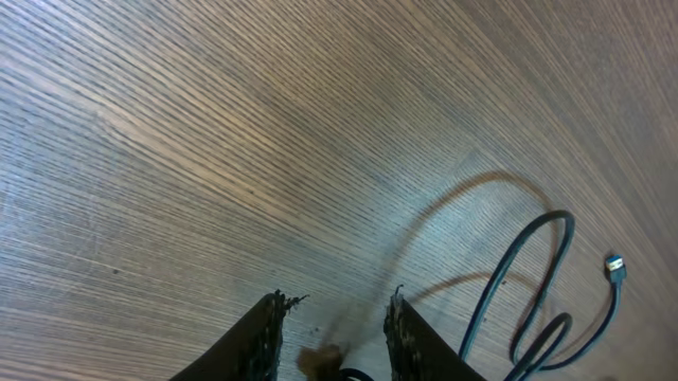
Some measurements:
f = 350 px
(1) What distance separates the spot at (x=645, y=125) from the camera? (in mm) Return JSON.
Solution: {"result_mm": 249}
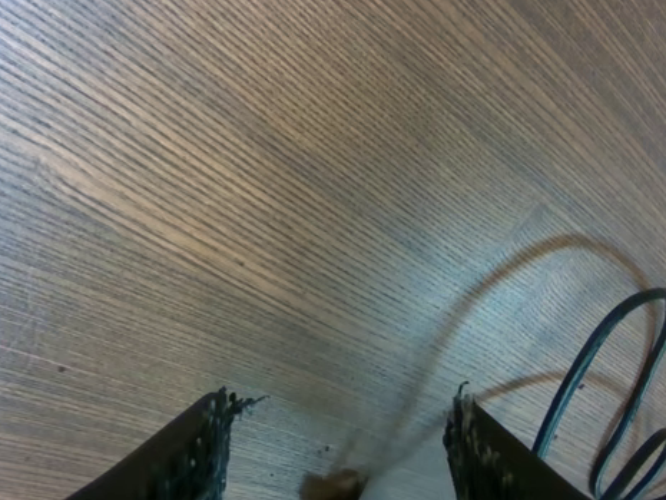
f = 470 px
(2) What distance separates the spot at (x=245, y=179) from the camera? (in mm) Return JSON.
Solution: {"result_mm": 161}
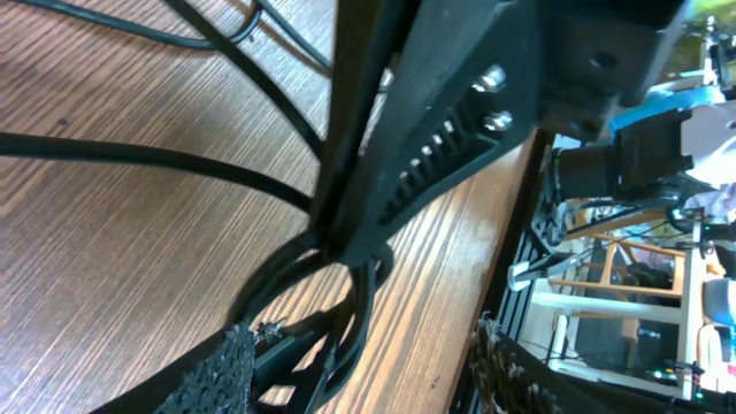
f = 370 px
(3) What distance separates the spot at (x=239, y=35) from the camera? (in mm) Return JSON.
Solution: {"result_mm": 223}
